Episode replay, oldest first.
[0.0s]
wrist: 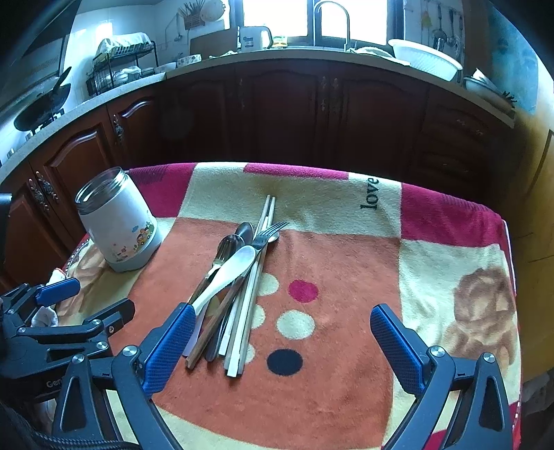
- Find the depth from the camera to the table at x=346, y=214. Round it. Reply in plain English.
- The table at x=346, y=214 sits 28 centimetres from the camera.
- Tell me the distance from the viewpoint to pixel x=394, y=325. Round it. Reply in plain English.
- Pixel x=394, y=325 lies at roughly 9 centimetres from the camera.
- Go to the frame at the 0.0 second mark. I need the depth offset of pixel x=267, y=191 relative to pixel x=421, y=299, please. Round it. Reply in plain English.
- How much farther pixel x=267, y=191 is than pixel x=421, y=299 from the camera: 10 centimetres.
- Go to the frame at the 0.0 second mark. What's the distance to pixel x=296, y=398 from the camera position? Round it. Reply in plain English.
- The range from the camera to pixel x=296, y=398 is 16 centimetres.
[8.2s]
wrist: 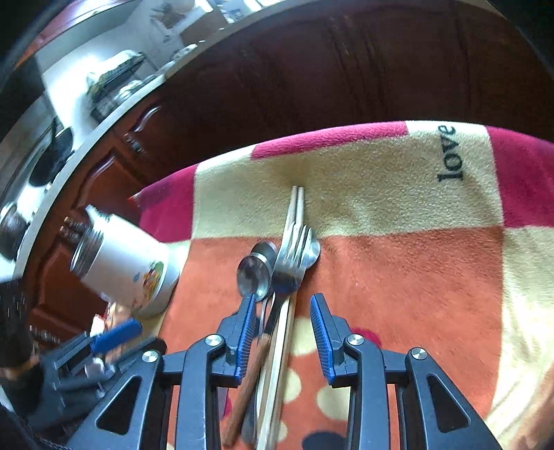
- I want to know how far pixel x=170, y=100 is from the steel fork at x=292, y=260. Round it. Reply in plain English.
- Between pixel x=170, y=100 and the steel fork at x=292, y=260, the distance is 107 centimetres.
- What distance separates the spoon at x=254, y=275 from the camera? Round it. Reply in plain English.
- The spoon at x=254, y=275 sits 18 centimetres from the camera.
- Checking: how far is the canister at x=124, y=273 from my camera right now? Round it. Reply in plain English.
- The depth of the canister at x=124, y=273 is 19 centimetres.
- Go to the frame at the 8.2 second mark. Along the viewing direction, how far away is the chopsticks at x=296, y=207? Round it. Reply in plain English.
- The chopsticks at x=296, y=207 appear at a camera distance of 19 centimetres.
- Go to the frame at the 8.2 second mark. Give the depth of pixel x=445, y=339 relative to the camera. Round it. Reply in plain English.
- Pixel x=445, y=339 sits 10 centimetres from the camera.
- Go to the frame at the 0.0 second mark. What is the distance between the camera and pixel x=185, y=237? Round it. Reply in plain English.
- The z-distance from the camera to pixel x=185, y=237 is 30 centimetres.
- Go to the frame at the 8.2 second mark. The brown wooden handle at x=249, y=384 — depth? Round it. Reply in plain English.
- The brown wooden handle at x=249, y=384 is at a depth of 13 centimetres.
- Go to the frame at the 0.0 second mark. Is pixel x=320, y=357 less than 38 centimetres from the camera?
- yes
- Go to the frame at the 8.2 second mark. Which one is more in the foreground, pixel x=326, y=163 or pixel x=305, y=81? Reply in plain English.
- Of pixel x=305, y=81 and pixel x=326, y=163, the one nearer the lens is pixel x=326, y=163.
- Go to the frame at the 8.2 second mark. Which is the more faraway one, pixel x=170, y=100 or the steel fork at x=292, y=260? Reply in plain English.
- In terms of distance to the camera, between pixel x=170, y=100 and the steel fork at x=292, y=260 the larger belongs to pixel x=170, y=100.
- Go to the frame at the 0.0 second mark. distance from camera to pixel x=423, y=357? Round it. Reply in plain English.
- Along the camera's viewing axis, pixel x=423, y=357 is 6 centimetres out.
